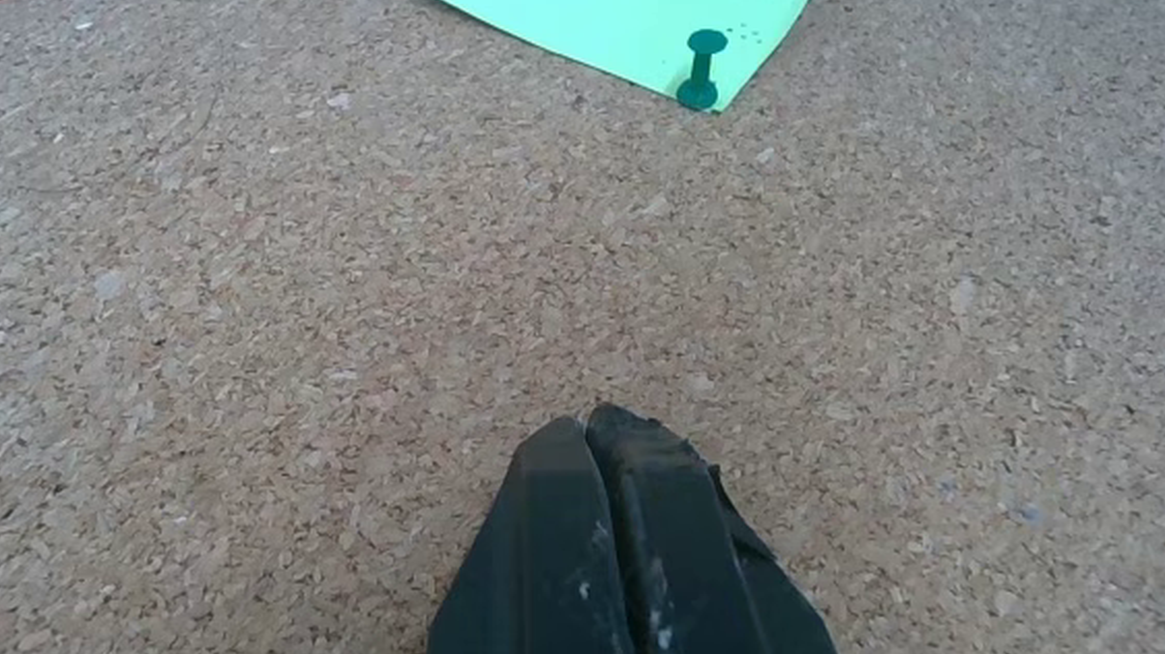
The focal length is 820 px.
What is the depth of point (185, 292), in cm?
12.0
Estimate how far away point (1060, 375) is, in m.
0.118
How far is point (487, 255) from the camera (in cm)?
12.7
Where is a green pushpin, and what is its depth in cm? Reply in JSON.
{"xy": [702, 73], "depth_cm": 15.2}
